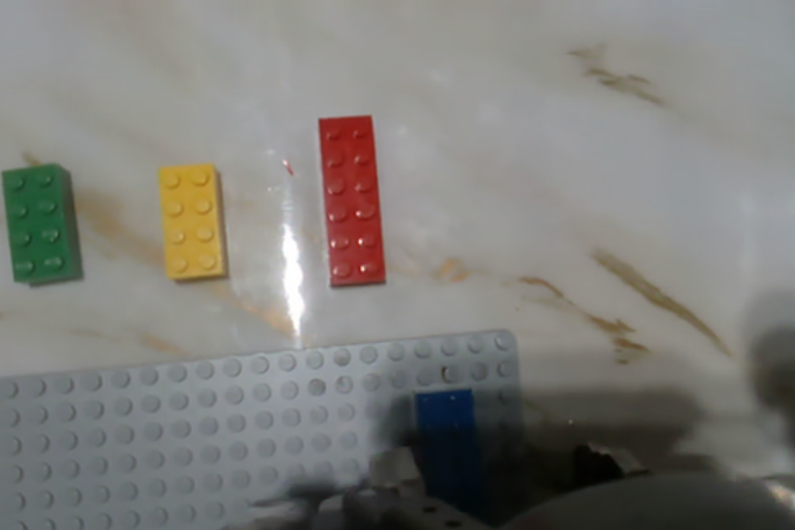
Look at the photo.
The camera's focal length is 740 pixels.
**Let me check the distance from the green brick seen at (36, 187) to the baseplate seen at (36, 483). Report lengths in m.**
0.084 m.

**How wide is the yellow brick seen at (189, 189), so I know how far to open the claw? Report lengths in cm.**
1.6 cm.

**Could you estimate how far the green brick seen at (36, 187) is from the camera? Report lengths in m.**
0.212 m.

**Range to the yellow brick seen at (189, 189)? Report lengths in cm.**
21.3 cm.

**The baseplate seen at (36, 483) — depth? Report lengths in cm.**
21.4 cm.

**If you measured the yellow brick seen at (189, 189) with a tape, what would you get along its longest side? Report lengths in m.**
0.032 m.

